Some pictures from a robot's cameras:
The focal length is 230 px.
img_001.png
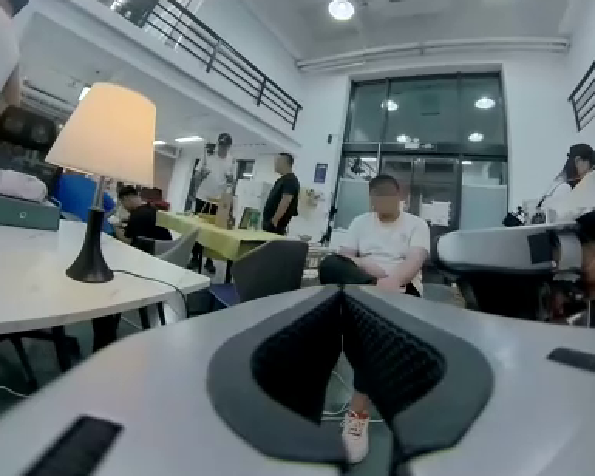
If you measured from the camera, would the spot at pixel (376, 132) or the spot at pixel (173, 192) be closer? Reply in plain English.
The spot at pixel (376, 132) is the nearer one.
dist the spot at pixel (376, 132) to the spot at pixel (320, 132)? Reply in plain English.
4 ft or so.
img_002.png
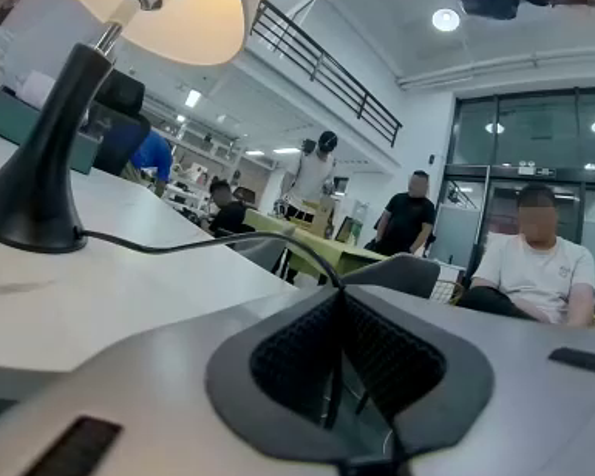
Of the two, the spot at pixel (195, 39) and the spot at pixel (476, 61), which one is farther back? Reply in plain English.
My answer is the spot at pixel (476, 61).
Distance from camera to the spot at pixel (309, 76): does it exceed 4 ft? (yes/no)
Yes
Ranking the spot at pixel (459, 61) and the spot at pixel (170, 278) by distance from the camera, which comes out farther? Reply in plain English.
The spot at pixel (459, 61), I'd say.
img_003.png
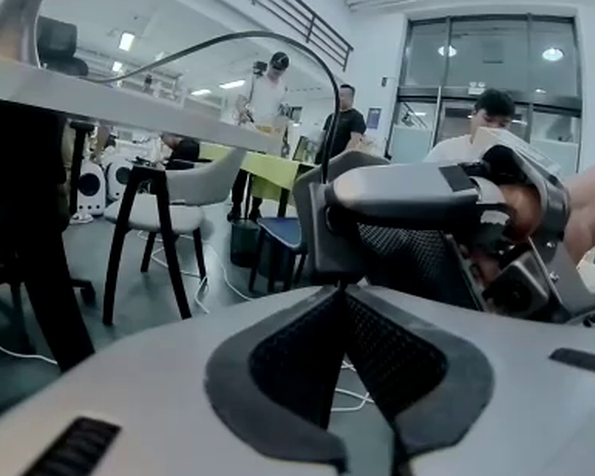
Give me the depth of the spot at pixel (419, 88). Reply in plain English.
I'd estimate 11 ft.
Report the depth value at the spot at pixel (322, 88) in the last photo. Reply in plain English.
Its depth is about 13 ft.
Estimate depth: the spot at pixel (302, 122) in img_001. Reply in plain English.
17 ft.
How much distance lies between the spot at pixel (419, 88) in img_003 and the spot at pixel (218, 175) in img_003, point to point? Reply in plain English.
They're about 15 ft apart.
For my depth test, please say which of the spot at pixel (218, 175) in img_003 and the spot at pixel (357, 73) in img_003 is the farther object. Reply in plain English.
My answer is the spot at pixel (357, 73) in img_003.
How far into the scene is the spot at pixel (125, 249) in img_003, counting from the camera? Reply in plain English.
4 ft or so.
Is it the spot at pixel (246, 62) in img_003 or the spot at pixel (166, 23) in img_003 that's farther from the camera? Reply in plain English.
The farther one is the spot at pixel (246, 62) in img_003.
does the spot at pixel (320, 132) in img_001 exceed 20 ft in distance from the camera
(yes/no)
No
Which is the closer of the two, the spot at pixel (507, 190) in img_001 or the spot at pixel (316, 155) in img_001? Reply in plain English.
the spot at pixel (507, 190) in img_001
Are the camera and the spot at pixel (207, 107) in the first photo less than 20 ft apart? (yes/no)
Yes
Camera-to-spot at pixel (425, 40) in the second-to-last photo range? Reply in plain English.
Approximately 11 ft.
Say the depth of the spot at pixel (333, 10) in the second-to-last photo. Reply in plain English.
Around 10 ft.
